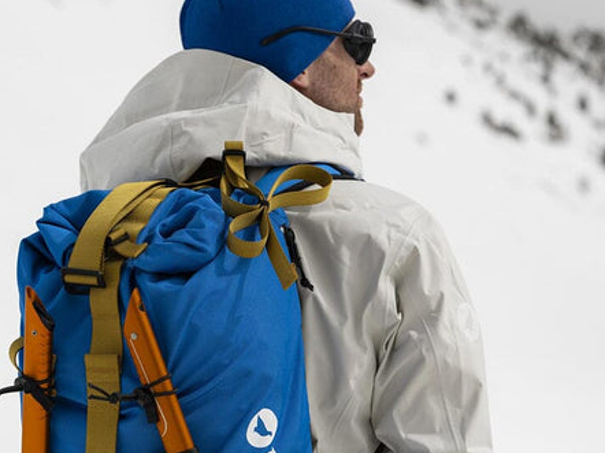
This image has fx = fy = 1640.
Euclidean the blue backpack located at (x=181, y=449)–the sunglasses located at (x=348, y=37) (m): 0.60
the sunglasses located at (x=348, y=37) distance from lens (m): 2.05
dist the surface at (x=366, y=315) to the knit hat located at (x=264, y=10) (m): 0.41
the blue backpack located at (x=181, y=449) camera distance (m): 1.79
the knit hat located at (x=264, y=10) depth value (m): 2.00
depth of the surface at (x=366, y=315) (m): 1.87
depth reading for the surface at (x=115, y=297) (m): 1.81
